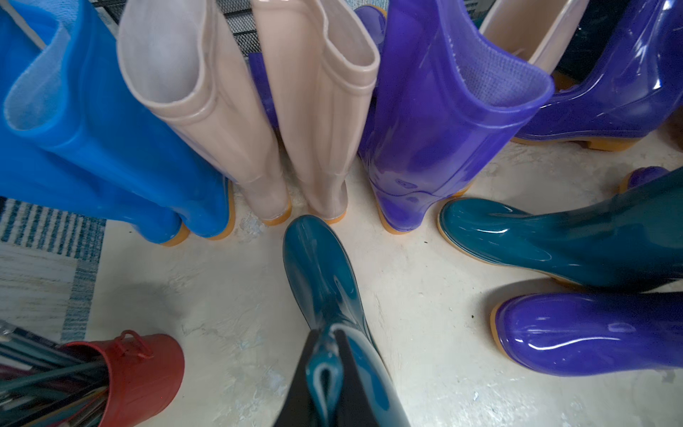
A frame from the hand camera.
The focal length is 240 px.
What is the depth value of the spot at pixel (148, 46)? The depth is 19 centimeters.
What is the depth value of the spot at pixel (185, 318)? The depth is 35 centimeters.
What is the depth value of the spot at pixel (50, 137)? The depth is 14 centimeters.
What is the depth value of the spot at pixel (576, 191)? The depth is 39 centimeters.
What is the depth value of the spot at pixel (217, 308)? The depth is 35 centimeters.
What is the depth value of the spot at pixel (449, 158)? The depth is 17 centimeters.
